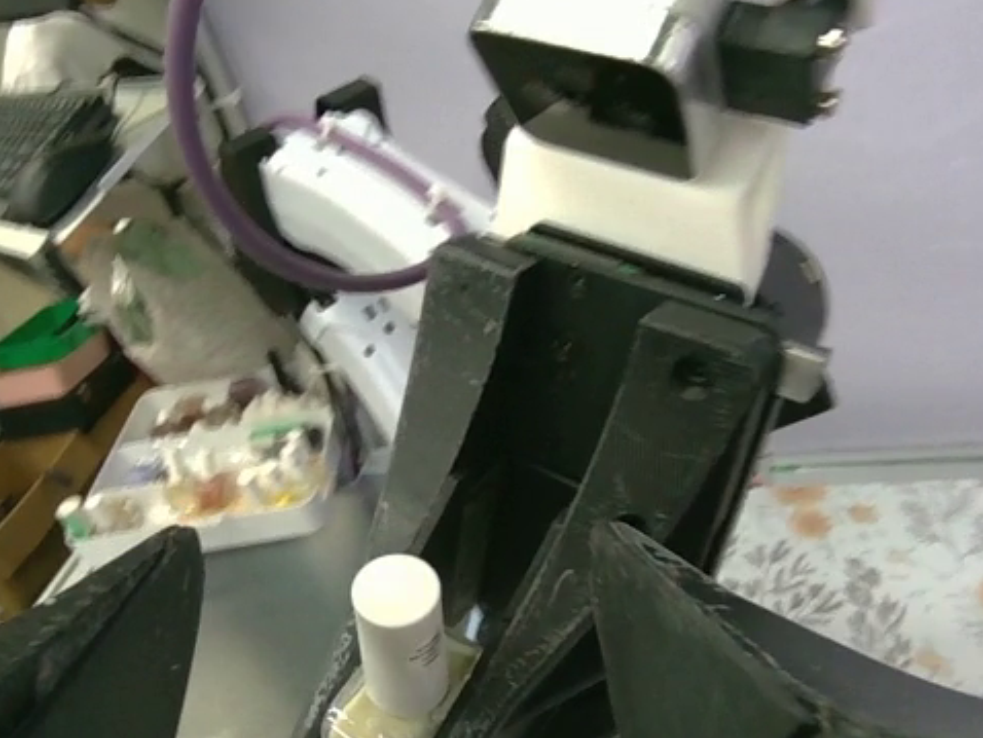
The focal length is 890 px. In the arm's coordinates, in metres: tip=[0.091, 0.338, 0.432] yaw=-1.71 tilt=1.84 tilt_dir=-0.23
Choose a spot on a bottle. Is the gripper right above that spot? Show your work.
Bottle: at (393, 704)
Going straight down, the gripper lands at: (413, 583)
Gap right in the image ≈ -0.011 m
Gap up in the image ≈ -0.005 m
Image right, in the arm's axes = (cos(yaw), sin(yaw)) = (cos(-1.71), sin(-1.71)) = (-0.139, -0.990)
Image up, in the arm's axes = (-sin(yaw), cos(yaw)) = (0.990, -0.139)
Move = gap right · image right + gap up · image up = -0.011 · (-0.139, -0.990) + (-0.005) · (0.990, -0.139) = (-0.003, 0.012) m
Target = tip + move = (0.091, 0.338) + (-0.003, 0.012) = (0.088, 0.350) m
Length of the move = √((-0.003)² + 0.012²) = 0.012 m
Lined up (within 0.02 m)? 0.012 < 0.02, so yes
